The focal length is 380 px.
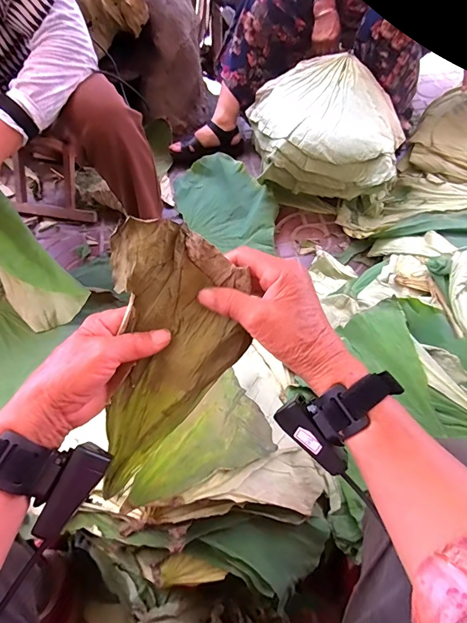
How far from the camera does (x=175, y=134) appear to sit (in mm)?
1183

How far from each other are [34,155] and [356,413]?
4.232ft

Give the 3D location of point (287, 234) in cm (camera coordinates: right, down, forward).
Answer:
(14.4, -20.5, 101.5)

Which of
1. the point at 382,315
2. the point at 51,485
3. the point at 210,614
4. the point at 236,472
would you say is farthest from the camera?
the point at 382,315

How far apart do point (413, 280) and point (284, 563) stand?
576mm

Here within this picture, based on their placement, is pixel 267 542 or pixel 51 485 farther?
pixel 267 542

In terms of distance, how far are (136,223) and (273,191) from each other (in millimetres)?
821

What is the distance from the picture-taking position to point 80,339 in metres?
0.297

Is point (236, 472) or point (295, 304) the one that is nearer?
point (295, 304)

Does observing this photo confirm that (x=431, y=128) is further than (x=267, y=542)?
Yes

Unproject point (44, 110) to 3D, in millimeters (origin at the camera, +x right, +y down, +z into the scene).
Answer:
(-295, -314, 594)

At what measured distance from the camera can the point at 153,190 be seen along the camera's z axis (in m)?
0.771

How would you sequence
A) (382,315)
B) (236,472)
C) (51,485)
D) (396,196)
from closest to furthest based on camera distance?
(51,485), (236,472), (382,315), (396,196)

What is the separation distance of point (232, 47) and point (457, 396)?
3.388ft

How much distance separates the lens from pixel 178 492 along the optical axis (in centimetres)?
40.8

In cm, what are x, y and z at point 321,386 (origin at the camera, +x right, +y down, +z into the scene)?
(6.8, 5.8, 29.4)

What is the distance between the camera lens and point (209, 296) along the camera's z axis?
0.323m

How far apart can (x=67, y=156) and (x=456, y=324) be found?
100.0 centimetres

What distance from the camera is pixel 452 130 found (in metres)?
1.011

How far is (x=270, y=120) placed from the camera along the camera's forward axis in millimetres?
976

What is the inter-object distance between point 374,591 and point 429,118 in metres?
1.154

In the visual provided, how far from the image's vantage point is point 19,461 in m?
0.269

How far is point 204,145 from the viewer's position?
43.84 inches
